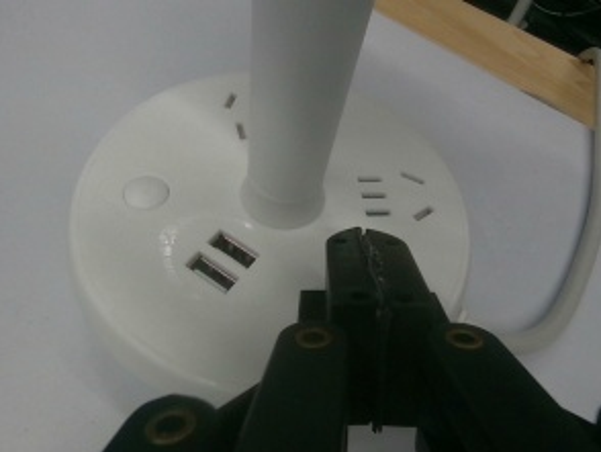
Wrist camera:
(1) How much is the width of the round button? Roughly is fine.
Solution: About 12 millimeters, judging by the image.
(2) Roughly how far is the round button at (144, 189) from the stem at (303, 105) in the actual scene? Roughly is fine.
Solution: Somewhere around 62 millimeters.
(3) Estimate the camera's range to the stem. Roughly is fine.
Solution: It's roughly 82 millimeters from the lens.
